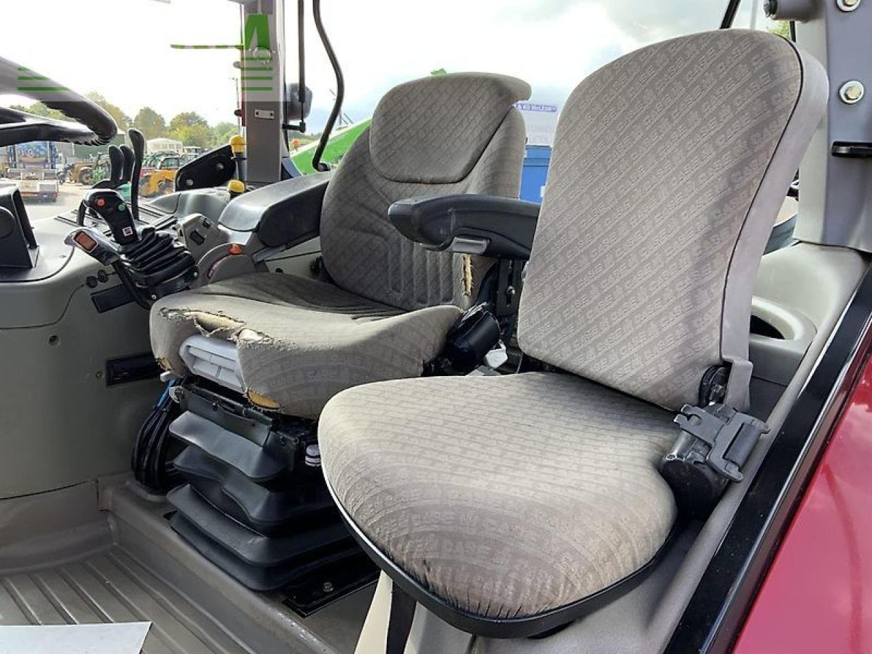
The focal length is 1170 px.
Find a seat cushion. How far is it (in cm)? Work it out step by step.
Location: (502, 485)
Endpoints: (321, 458), (675, 508)
Apparent size = sqrt((675 - 321)**2 + (508 - 458)**2) = 358 px
True size ~ 34.5 cm
Depth = focal length * true size / apparent size = 1170 * 34.5 / 358 = 112.8 cm
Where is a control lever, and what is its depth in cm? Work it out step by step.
Location: (137, 168)
Endpoints: (134, 218), (137, 129)
Apparent size = sqrt((137 - 134)**2 + (218 - 129)**2) = 89 px
True size ~ 16.1 cm
Depth = focal length * true size / apparent size = 1170 * 16.1 / 89 = 211.7 cm
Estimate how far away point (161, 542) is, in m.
1.83
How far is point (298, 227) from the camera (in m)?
2.08
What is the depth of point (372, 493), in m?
1.13
